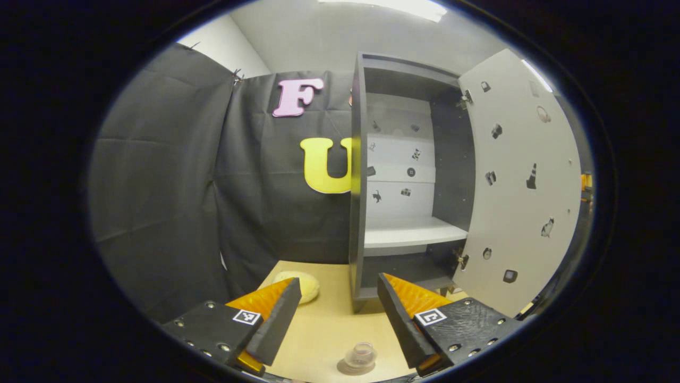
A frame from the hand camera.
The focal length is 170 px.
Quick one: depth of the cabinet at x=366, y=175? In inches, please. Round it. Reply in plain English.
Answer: In this image, the depth of the cabinet at x=366, y=175 is roughly 15in.
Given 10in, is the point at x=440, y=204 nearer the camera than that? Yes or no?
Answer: No
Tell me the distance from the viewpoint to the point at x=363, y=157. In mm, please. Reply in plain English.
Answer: Looking through the camera, the point at x=363, y=157 is about 365mm away.
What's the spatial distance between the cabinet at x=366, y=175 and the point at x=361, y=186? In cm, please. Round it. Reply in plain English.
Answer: The Euclidean distance from the cabinet at x=366, y=175 to the point at x=361, y=186 measures 3cm.
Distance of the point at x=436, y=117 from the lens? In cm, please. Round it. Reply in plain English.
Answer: The point at x=436, y=117 lies at roughly 59cm from the camera.
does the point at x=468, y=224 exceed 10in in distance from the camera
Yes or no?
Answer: Yes
